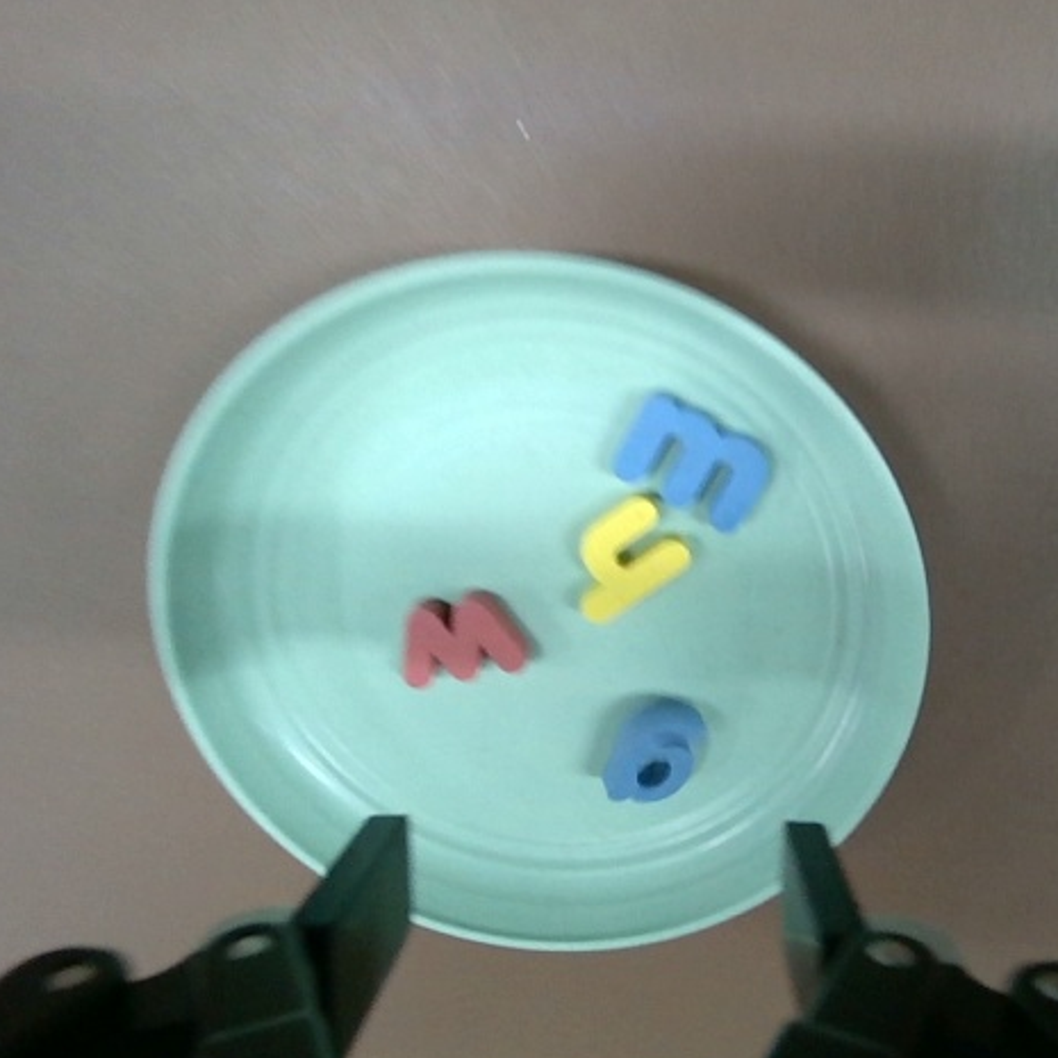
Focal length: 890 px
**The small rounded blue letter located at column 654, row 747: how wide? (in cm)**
2.4cm.

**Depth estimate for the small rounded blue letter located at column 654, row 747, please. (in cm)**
25.4cm.

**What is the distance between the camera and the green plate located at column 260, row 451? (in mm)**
225mm.

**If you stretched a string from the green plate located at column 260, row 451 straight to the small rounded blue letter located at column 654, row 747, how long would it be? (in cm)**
13.3cm.

